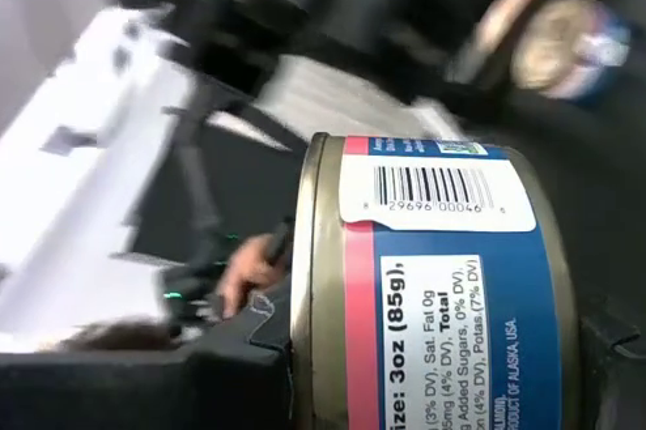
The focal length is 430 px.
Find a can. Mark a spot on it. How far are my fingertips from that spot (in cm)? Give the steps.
Where the fingertips would meet: pixel (428, 263), depth ≈ 10.9 cm
Can: pixel (434, 336), depth ≈ 6.1 cm
Forward = object depth - fingertip depth = 6.1 - 10.9 = -4.8 cm
Right of the fingertips ≈ -0.4 cm
Down from the fingertips ≈ 0.2 cm
Straight-line distance = sqrt(forward^2 + right^2 + down^2) = sqrt((-4.8)^2 + (-0.4)^2 + 0.2^2) = 4.8 cm
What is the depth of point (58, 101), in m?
2.045
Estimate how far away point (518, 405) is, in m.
0.061
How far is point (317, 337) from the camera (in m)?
0.061
